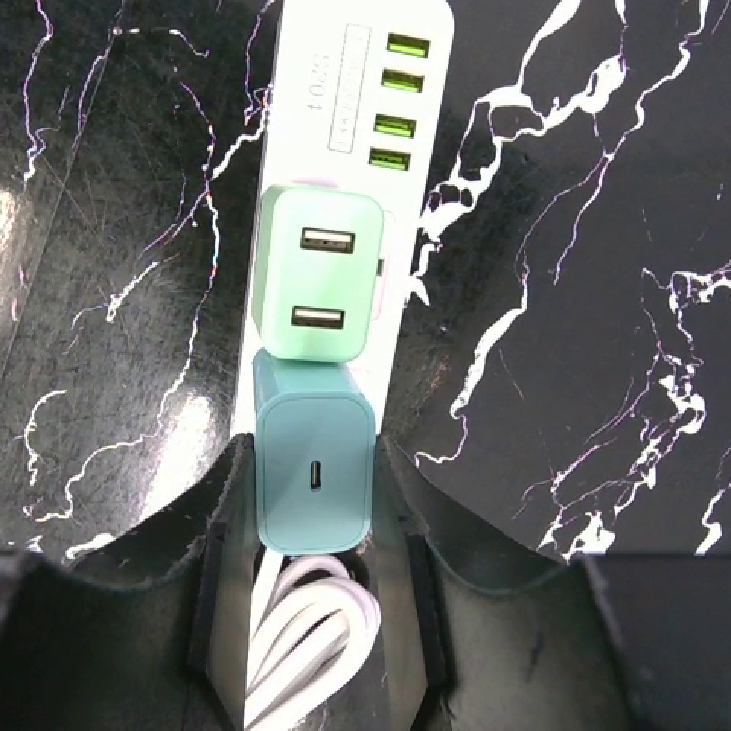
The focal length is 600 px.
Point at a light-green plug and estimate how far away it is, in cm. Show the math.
Location: (319, 274)
Edges: (304, 361), (326, 188)
Size in pixels = sqrt((326 - 304)^2 + (361 - 188)^2) = 174 px
True size: about 4.0 cm
Depth = focal length * true size / size in pixels = 600 * 4.0 / 174 = 13.8 cm
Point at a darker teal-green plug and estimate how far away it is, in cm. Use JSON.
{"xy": [312, 472], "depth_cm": 13.9}
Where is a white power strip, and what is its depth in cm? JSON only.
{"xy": [354, 92], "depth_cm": 16.8}
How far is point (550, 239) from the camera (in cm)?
22.0
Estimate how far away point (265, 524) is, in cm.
14.1
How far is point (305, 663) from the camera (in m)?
0.225
